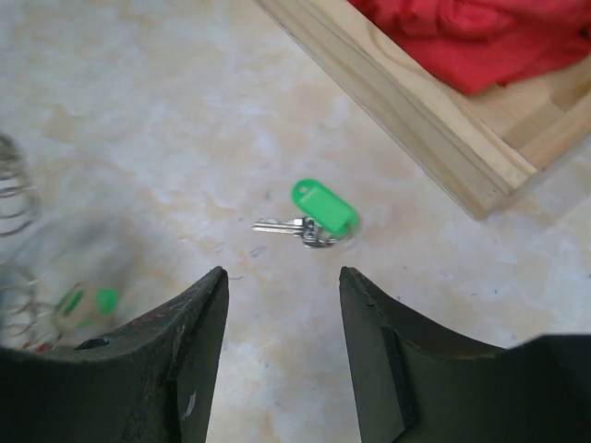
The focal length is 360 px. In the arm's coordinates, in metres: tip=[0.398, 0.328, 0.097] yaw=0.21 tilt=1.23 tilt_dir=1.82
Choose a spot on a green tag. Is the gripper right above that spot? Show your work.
Green tag: pixel (312, 197)
Where the gripper would land: (298, 300)
Gap right in the picture ≈ 0.010 m
Gap up in the picture ≈ 0.064 m
Picture right, in the arm's axes = (cos(yaw), sin(yaw)) = (cos(0.21), sin(0.21)) = (0.978, 0.208)
Picture up, in the arm's axes = (-sin(yaw), cos(yaw)) = (-0.208, 0.978)
Move = gap right · picture right + gap up · picture up = 0.010 · (0.978, 0.208) + 0.064 · (-0.208, 0.978) = (-0.004, 0.065) m
New position = tip + move = (0.398, 0.328) + (-0.004, 0.065) = (0.394, 0.393) m
Distance to move = √((-0.004)² + 0.065²) = 0.065 m
Lined up (within 0.02 m)? 0.065 ≥ 0.02, so no
